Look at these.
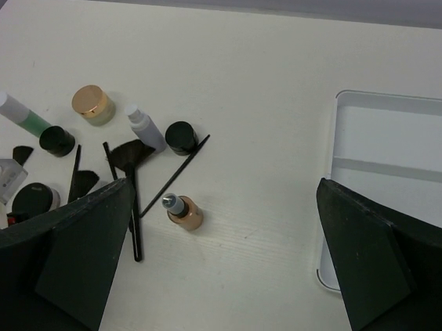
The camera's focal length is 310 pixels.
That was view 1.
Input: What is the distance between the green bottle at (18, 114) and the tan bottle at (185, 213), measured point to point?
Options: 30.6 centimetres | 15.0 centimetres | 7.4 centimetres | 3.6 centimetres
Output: 30.6 centimetres
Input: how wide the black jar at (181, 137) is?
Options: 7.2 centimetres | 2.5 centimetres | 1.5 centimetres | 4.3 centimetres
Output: 4.3 centimetres
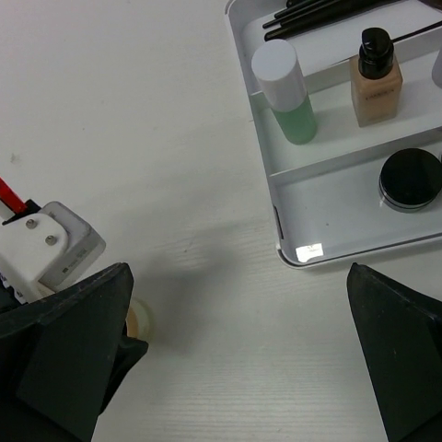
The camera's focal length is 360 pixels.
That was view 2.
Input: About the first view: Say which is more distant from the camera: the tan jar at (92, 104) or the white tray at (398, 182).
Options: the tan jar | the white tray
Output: the tan jar
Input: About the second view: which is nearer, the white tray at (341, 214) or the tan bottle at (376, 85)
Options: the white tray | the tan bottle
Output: the tan bottle
